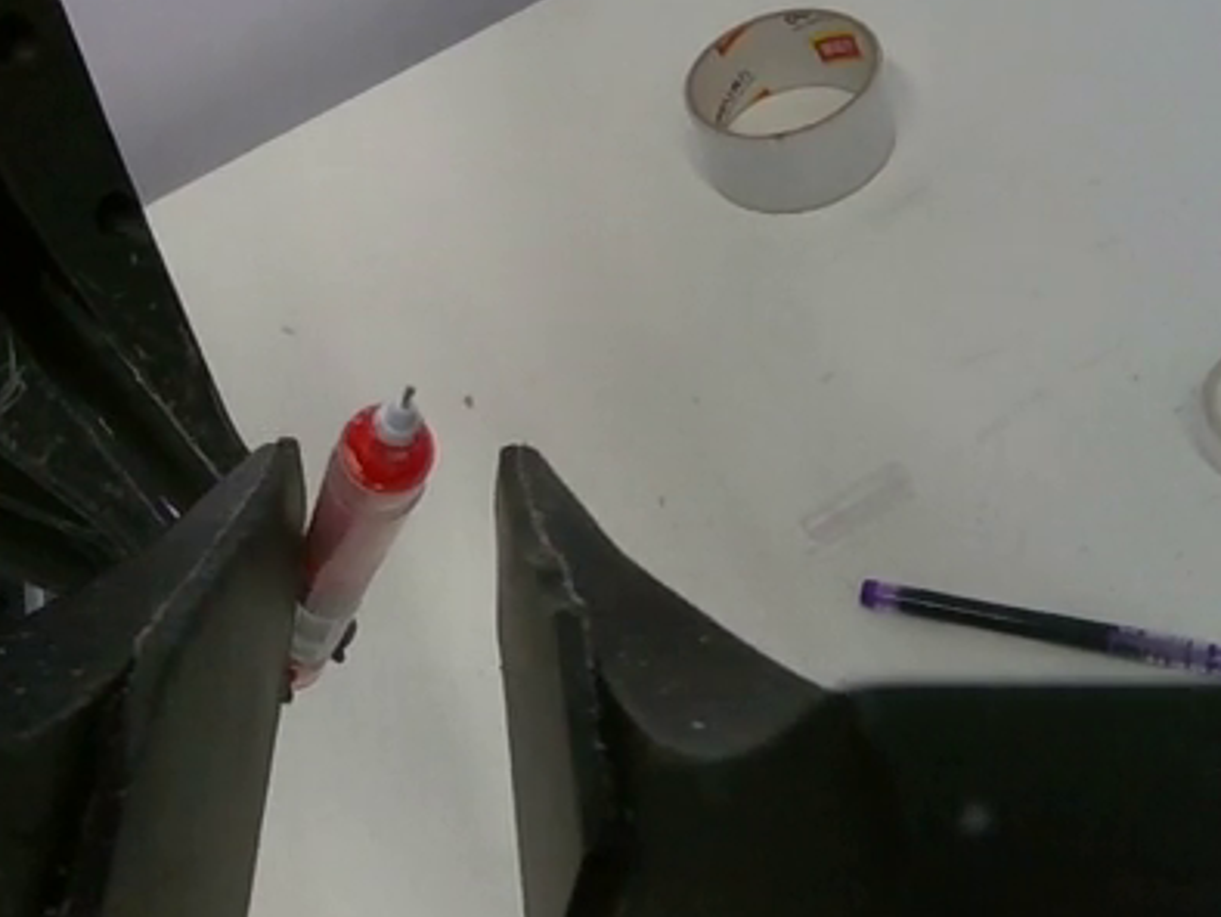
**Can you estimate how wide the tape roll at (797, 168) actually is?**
About 8 cm.

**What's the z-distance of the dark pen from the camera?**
About 37 cm.

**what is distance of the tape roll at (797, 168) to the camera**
About 51 cm.

